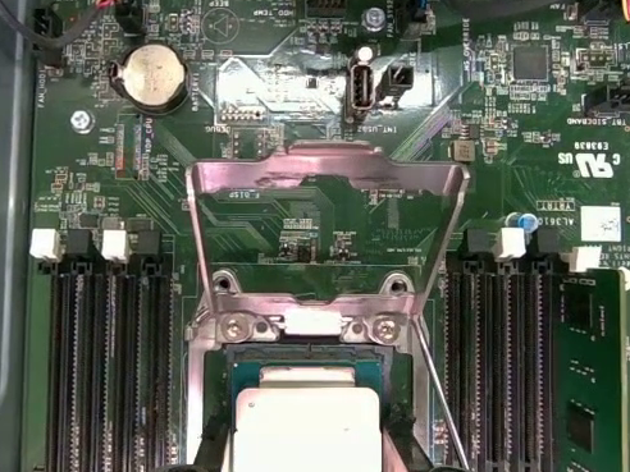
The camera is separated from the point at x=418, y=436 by 164 mm.
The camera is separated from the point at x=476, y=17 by 161 mm.
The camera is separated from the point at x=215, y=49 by 165 mm.
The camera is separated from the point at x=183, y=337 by 159 mm.
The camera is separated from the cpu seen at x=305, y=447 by 148 mm.
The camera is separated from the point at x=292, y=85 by 167 mm.
